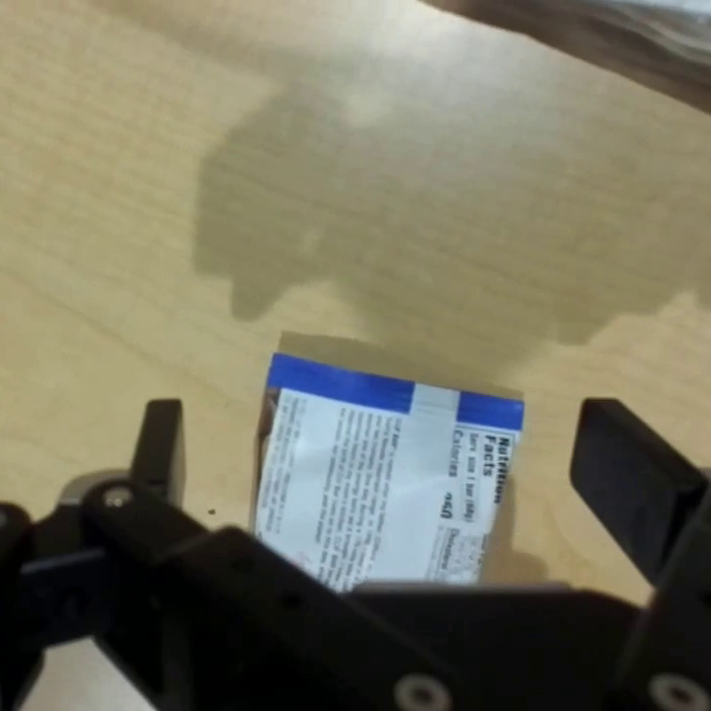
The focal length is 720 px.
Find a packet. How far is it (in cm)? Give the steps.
Position in the image: (387, 484)
Edge pixels: (259, 456), (499, 508)
Apparent size = √((499 - 259)² + (508 - 456)²) = 246 px
Actual size ≈ 7.0 cm
Depth = focal length · actual size / apparent size = 720 · 7.0 / 246 = 20.5 cm
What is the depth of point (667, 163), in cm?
20.2
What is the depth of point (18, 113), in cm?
22.3
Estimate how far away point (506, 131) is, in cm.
20.7
